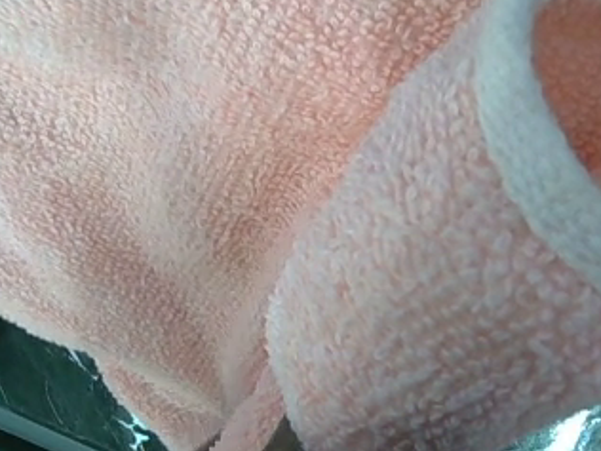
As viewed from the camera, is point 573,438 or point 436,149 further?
point 573,438

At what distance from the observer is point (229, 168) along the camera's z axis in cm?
16.2

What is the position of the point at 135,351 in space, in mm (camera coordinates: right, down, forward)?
(-45, 35, 207)

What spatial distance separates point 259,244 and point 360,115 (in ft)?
0.145

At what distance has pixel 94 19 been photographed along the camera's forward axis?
155mm

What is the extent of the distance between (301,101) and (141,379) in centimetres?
11.3

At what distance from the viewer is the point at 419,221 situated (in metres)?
0.090

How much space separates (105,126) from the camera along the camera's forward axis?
0.172 meters

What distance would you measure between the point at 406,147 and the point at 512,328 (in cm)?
2.6

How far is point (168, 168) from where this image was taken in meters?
0.171

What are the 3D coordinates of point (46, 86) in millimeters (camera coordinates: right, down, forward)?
(-55, -30, 171)

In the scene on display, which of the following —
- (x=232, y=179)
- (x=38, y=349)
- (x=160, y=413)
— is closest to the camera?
(x=232, y=179)

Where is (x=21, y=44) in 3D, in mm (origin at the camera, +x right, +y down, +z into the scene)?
(-58, -37, 165)

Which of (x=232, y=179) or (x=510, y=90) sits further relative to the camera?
(x=232, y=179)

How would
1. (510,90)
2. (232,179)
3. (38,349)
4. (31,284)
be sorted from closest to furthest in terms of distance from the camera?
(510,90) → (232,179) → (31,284) → (38,349)

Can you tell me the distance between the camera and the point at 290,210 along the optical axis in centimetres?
16.1

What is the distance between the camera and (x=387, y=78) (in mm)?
134

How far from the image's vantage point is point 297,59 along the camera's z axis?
0.461ft

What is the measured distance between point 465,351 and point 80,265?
5.22 inches

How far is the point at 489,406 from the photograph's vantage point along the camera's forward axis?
3.66 inches

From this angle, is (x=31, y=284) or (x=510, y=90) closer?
(x=510, y=90)

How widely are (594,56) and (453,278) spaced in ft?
0.121
